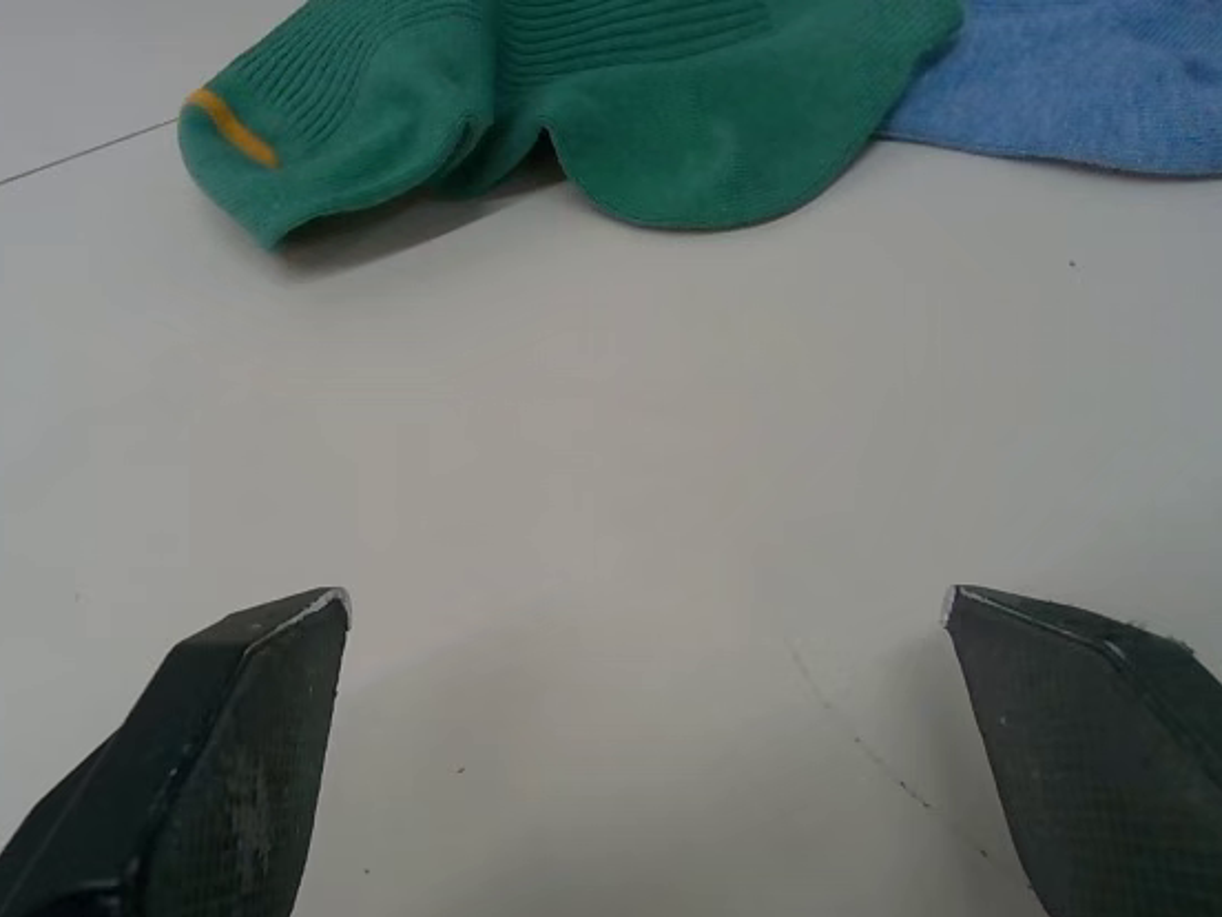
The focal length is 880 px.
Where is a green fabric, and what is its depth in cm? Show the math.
Location: (691, 111)
Edge pixels: (179, 127), (898, 98)
Size in the image = sqrt((898 - 179)^2 + (127 - 98)^2) = 720 px
Physical size: about 15.6 cm
Depth = focal length * physical size / size in the image = 880 * 15.6 / 720 = 19.1 cm
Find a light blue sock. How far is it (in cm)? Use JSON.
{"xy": [1150, 87], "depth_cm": 15.9}
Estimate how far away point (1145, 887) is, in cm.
6.6
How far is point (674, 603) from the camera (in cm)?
12.1
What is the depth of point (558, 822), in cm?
10.4
